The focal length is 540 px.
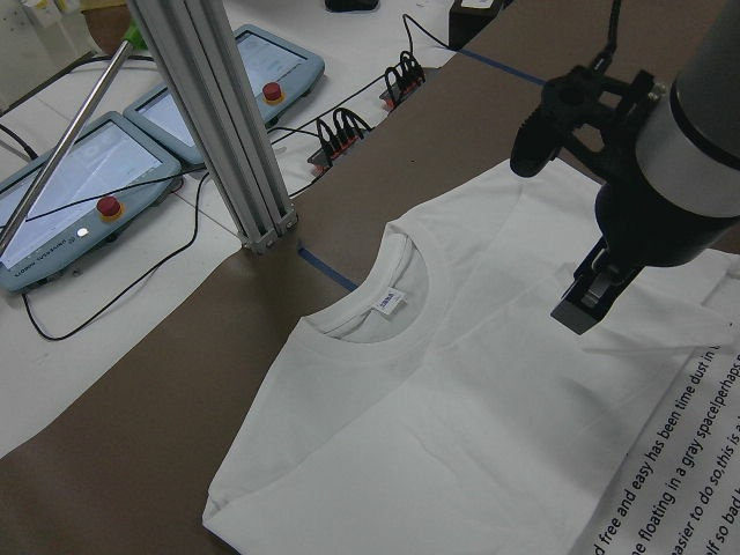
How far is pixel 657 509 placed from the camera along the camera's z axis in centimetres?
42.4

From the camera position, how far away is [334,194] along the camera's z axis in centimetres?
65.5

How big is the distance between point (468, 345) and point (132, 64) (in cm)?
89.8

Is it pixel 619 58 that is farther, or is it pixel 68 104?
pixel 68 104

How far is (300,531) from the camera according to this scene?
1.469 feet

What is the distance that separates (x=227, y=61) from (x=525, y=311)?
361 mm

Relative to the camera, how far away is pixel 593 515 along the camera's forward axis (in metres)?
0.43

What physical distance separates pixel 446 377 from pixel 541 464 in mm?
110

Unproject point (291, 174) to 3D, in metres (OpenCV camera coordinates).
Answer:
(-0.121, -0.164, 0.825)

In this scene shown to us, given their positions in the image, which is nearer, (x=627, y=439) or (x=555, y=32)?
(x=627, y=439)

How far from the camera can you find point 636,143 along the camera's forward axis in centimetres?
25.2

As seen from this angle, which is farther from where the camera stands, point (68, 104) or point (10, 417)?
point (68, 104)

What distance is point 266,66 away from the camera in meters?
0.93

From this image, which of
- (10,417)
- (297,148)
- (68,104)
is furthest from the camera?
(68,104)

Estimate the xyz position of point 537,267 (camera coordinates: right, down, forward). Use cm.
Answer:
(17.4, -1.4, 56.4)

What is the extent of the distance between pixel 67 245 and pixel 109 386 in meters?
0.32

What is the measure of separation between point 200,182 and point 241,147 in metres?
0.36

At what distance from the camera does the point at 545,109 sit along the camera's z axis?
0.894ft

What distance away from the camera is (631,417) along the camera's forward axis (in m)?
0.47

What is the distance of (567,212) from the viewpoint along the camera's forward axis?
59.8 cm

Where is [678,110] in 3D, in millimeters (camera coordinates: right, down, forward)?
(126, -70, 220)

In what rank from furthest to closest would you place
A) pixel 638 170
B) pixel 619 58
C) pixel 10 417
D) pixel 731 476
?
pixel 619 58 > pixel 10 417 > pixel 731 476 > pixel 638 170

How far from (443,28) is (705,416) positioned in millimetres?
797
